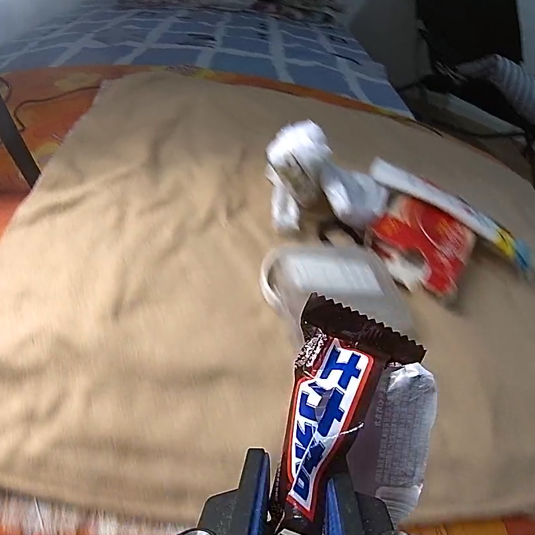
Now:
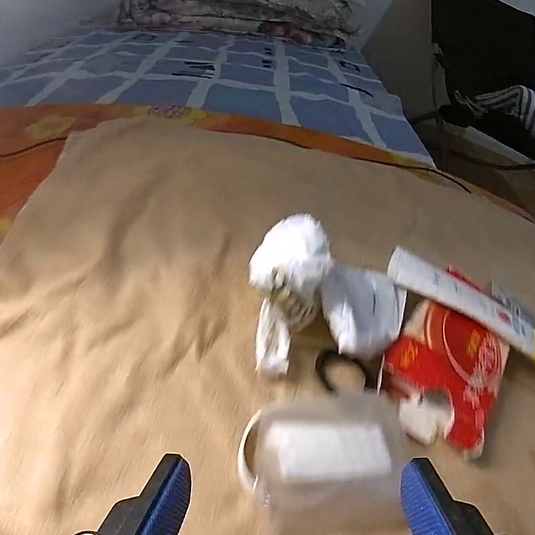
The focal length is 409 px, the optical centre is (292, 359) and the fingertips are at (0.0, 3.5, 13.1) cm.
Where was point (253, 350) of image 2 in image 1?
[270, 215]
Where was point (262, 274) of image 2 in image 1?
[277, 155]
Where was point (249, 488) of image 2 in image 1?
[271, 297]
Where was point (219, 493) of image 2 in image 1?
[245, 307]
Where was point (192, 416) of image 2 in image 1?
[224, 257]
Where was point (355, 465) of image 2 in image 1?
[353, 286]
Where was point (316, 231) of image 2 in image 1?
[317, 130]
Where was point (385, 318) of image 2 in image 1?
[371, 201]
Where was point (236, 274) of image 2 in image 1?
[252, 173]
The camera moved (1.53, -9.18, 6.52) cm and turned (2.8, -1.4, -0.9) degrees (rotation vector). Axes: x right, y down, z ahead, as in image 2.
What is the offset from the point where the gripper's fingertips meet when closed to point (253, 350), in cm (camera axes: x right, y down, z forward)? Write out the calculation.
Match in image 1: (270, 215)
Lens distortion: small
Without the rotation = (270, 215) rotated by (-2.8, 1.4, 0.9) degrees = (282, 237)
Parallax in y = 237 − 350 = -113 px
Pixels from centre = 237 − 359 = -122 px
Depth = (focal length × move down − pixels from centre × move ahead) ÷ parallax = (409 × (-9.18) − (-122) × 6.52) ÷ (-113) = (-3754.62 − (-795.44)) ÷ (-113) = -2959.18 ÷ (-113) = 26.2 cm
Right of the camera = (x − centre x) × depth ÷ focal length = (253 − 292) × 26.2 ÷ 409 = -2.5 cm
Down from the camera = (y − centre y) × depth ÷ focal length = (350 − 359) × 26.2 ÷ 409 = -0.6 cm
From the fingertips = (right, down, depth) − fingertips = (-2.5, -0.6, 26.2) − (0.0, 3.5, 13.1) = (-2.5, -4.1, 13.1) cm
Between the fingers? no
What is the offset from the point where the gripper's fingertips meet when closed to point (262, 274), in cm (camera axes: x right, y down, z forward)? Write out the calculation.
Match in image 1: (277, 155)
Lens distortion: too large to triangulate
Depth by eye ≈ 22.4 cm
Right of the camera ≈ -1.7 cm
Down from the camera ≈ -4.8 cm
From the fingertips = (right, down, depth) − fingertips = (-1.7, -4.8, 22.4) − (0.0, 3.5, 13.1) = (-1.7, -8.3, 9.3) cm
Between the fingers? no
